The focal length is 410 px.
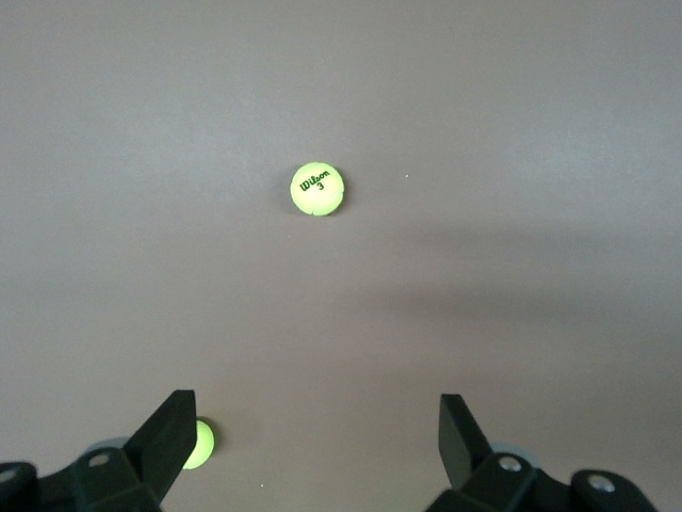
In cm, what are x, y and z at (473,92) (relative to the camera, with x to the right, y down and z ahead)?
(17.2, -22.4, 54.6)

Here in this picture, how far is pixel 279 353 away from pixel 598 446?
51.1 centimetres

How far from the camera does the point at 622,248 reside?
580 millimetres

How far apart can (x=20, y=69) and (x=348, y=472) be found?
740 millimetres

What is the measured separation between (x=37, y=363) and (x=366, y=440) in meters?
0.514

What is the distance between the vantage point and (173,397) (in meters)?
0.153

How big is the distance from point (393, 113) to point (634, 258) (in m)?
0.399

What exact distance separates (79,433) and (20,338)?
6.75 inches

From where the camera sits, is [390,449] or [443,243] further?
[390,449]

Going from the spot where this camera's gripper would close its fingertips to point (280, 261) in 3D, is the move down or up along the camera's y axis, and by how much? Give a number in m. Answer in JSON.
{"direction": "up", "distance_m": 0.060}

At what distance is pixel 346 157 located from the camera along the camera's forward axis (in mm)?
563

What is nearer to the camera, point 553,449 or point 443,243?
point 443,243

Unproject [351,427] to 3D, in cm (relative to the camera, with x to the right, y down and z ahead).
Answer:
(1.0, 25.5, 63.2)

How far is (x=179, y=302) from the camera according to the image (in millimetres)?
602

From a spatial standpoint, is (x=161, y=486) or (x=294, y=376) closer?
(x=161, y=486)

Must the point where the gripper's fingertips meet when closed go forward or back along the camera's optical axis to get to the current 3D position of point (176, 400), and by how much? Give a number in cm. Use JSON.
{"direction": "back", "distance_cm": 2.7}

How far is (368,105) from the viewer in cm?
55.1

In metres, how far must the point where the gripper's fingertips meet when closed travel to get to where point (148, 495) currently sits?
0.077

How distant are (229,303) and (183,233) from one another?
0.119 m

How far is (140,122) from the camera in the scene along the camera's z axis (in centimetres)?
55.9

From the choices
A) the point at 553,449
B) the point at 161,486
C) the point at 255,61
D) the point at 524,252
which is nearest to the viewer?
the point at 161,486

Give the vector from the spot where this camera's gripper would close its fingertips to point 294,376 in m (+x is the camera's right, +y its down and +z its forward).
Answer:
(-0.064, 0.111, 0.455)

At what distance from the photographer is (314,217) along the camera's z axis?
578mm

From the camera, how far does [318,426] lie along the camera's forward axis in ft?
2.076

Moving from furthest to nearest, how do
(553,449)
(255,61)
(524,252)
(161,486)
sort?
(553,449) → (524,252) → (255,61) → (161,486)

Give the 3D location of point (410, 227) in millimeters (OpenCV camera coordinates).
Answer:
(93, -46, 579)

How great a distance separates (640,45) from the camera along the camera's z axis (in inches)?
21.02
